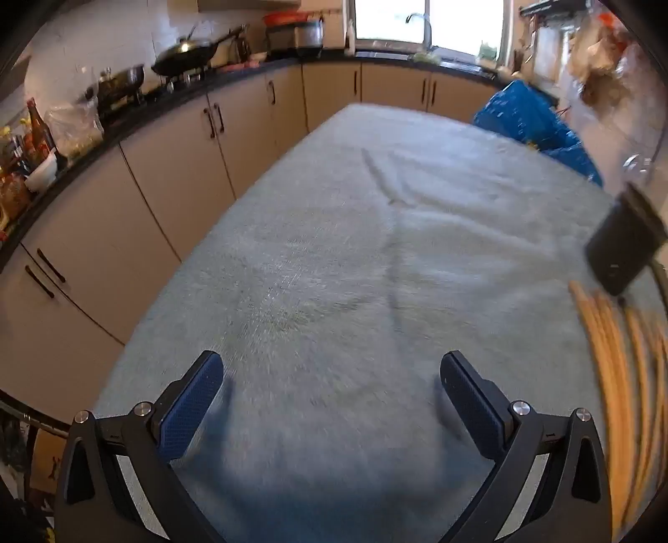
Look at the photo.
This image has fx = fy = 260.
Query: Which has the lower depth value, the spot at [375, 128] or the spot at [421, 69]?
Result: The spot at [375, 128].
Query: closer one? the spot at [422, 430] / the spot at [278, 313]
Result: The spot at [422, 430].
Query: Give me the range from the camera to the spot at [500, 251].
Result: Approximately 16.9cm.
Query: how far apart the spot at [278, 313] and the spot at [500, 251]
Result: Approximately 16.8cm.
